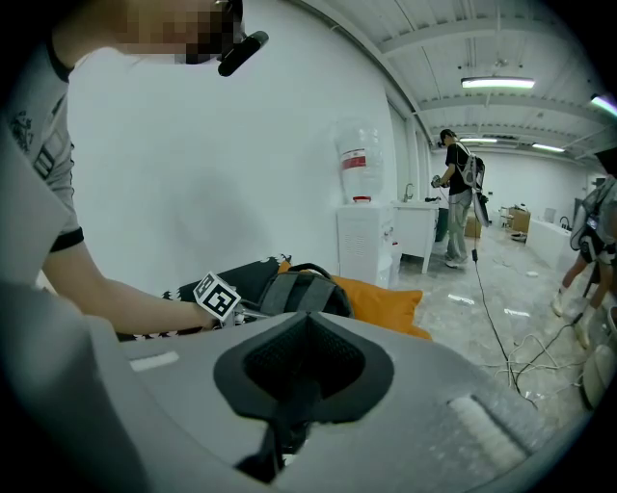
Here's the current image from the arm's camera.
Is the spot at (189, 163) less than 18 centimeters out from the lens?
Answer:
no
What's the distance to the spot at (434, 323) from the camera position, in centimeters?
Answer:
From the lens, the spot at (434, 323) is about 84.6 centimeters away.
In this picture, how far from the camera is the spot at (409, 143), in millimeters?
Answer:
The depth of the spot at (409, 143) is 2330 millimeters.
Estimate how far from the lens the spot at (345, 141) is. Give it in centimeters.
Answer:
The z-distance from the camera to the spot at (345, 141) is 76.8 centimeters.
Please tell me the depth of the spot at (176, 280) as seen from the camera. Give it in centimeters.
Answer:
The spot at (176, 280) sits 45.0 centimeters from the camera.
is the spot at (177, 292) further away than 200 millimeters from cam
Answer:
yes
